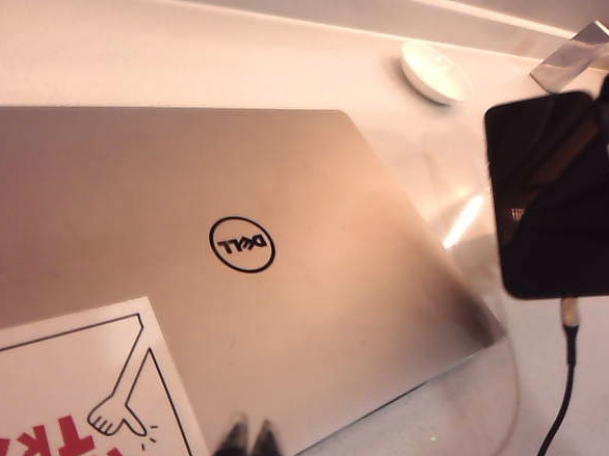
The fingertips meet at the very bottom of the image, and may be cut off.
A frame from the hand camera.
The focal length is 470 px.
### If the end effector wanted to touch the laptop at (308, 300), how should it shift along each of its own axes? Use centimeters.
1.4cm to the right, 7.6cm down, 15.7cm forward

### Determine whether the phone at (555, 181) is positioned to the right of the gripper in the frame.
Yep

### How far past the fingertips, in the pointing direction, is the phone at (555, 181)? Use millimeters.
Approx. 246mm

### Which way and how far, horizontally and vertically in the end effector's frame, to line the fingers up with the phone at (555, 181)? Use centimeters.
18.4cm to the right, 3.7cm down

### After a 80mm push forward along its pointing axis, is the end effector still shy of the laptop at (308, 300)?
Yep

